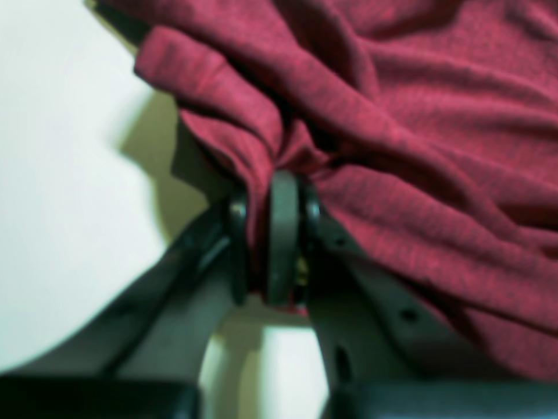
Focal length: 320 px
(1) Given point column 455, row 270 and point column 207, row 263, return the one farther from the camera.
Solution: Point column 455, row 270
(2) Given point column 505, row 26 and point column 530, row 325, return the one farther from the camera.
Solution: Point column 505, row 26
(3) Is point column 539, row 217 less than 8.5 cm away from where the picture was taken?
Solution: No
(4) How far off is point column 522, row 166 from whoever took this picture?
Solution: 16.3 cm
